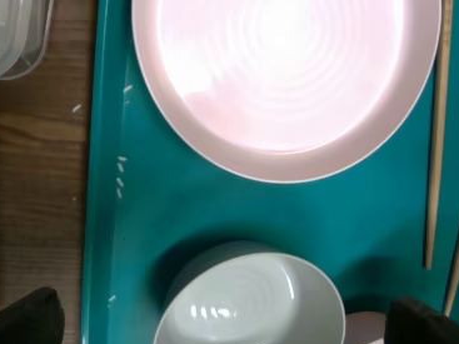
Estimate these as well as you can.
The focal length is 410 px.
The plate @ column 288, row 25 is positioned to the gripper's right.
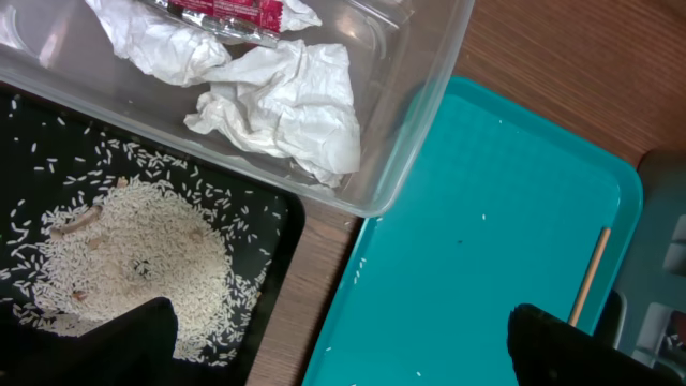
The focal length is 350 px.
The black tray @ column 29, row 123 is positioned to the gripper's left.
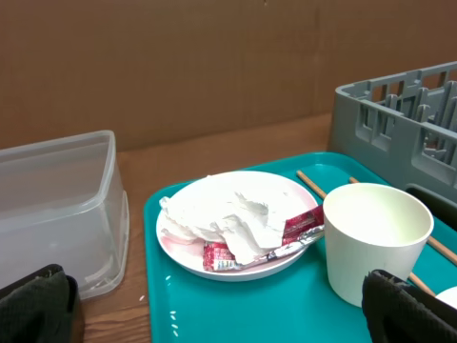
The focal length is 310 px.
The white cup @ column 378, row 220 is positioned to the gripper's right.
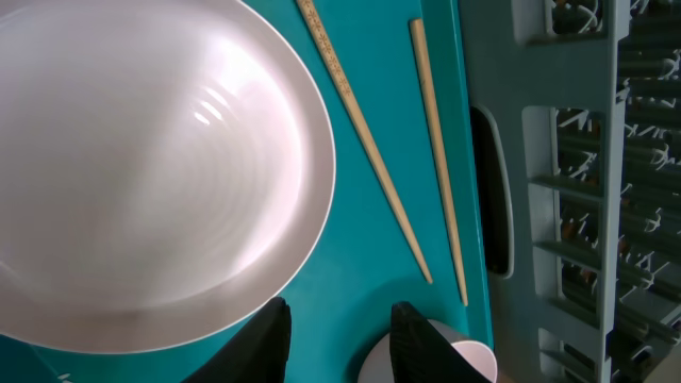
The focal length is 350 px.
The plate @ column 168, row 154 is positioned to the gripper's left.
